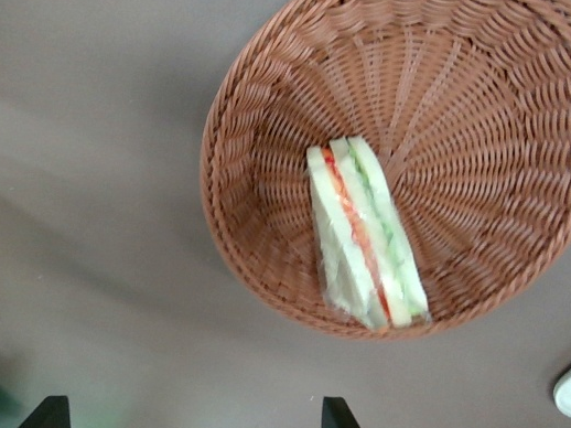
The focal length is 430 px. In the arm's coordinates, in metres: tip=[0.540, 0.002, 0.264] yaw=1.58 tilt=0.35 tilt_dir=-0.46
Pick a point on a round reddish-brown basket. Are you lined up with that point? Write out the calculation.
Round reddish-brown basket: at (250, 248)
Going straight down, the gripper lands at: (261, 194)
Offset right in the image ≈ -0.006 m
Offset up in the image ≈ -0.044 m
Image right, in the arm's axes = (cos(yaw), sin(yaw)) = (cos(1.58), sin(1.58)) = (-0.009, 1.000)
Image up, in the arm's axes = (-sin(yaw), cos(yaw)) = (-1.000, -0.009)
Move = offset right × image right + offset up × image up = -0.006 × (-0.009, 1.000) + (-0.044) × (-1.000, -0.009) = (0.044, -0.006) m
Goal = tip + move = (0.540, 0.002) + (0.044, -0.006) = (0.584, -0.004) m
Length of the move = √(0.044² + (-0.006)²) = 0.044 m
Lined up (within 0.02 m)? 0.044 ≥ 0.02, so no
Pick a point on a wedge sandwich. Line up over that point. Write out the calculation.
Wedge sandwich: at (366, 243)
Going straight down, the gripper lands at: (261, 194)
Offset right in the image ≈ 0.084 m
Offset up in the image ≈ -0.007 m
Image right, in the arm's axes = (cos(yaw), sin(yaw)) = (cos(1.58), sin(1.58)) = (-0.009, 1.000)
Image up, in the arm's axes = (-sin(yaw), cos(yaw)) = (-1.000, -0.009)
Move = offset right × image right + offset up × image up = 0.084 × (-0.009, 1.000) + (-0.007) × (-1.000, -0.009) = (0.006, 0.084) m
Goal = tip + move = (0.540, 0.002) + (0.006, 0.084) = (0.546, 0.086) m
Length of the move = √(0.006² + 0.084²) = 0.084 m
Lined up to begin with (within 0.02 m)? 0.084 ≥ 0.02, so no
